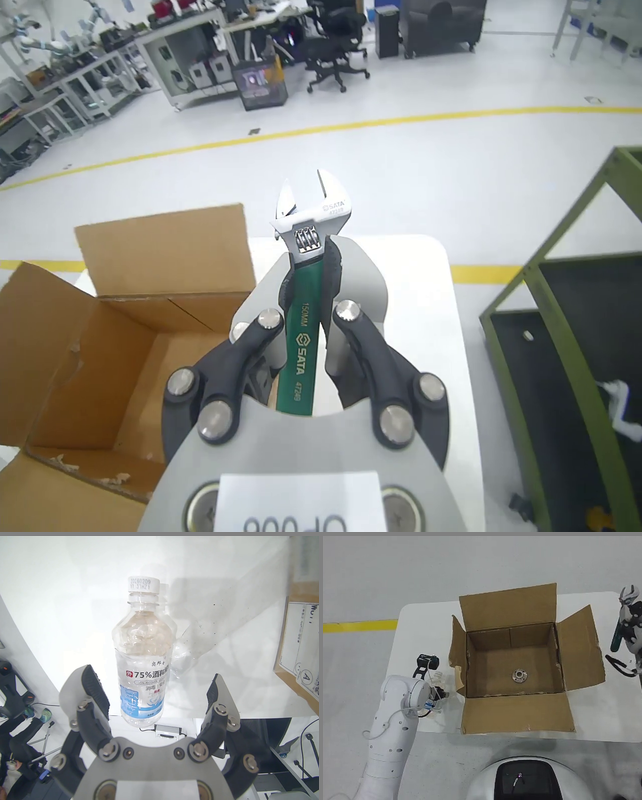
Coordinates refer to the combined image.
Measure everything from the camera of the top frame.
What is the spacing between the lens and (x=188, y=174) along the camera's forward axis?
6.973 ft

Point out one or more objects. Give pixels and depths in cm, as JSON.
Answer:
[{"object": "wrench", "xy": [312, 215], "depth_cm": 13.6}]

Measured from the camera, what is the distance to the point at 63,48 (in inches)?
132.97

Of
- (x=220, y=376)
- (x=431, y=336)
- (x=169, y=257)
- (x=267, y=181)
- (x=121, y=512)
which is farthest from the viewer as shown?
(x=267, y=181)

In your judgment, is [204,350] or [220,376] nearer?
[220,376]

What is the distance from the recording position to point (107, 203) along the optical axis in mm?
2162

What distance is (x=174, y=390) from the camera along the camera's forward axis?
6.7 cm

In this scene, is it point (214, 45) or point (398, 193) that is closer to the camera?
point (398, 193)

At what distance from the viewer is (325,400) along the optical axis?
1.251 feet

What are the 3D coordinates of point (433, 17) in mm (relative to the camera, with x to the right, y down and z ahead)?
(1344, -2538, 2272)

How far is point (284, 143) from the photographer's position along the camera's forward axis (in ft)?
6.823

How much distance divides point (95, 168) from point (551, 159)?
4.209m

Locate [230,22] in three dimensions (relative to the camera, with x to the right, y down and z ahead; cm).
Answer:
(-78.3, -241.6, 232.0)

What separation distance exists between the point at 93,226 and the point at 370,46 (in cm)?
407.9

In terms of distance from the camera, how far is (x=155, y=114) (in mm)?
3269

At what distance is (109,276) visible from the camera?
389 millimetres

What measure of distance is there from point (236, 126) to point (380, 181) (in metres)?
1.763

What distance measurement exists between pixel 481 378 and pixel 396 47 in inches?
139.67
